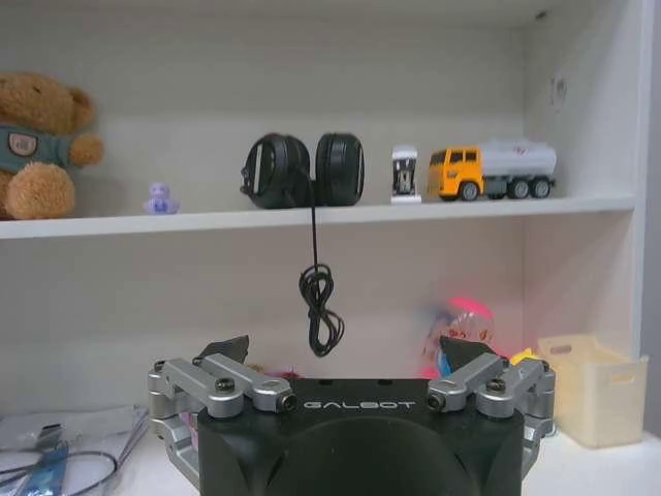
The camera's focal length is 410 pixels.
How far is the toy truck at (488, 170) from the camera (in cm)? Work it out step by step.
True size ≈ 20.2 cm
Edges: (429, 173), (555, 168)
Apparent size = √((555 − 429)² + (173 − 168)²) = 126 px
Distance = focal length × true size ÷ apparent size = 410 × 20.2 ÷ 126 = 65.7 cm
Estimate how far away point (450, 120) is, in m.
0.746
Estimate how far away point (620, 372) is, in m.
0.538
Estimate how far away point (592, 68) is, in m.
0.612
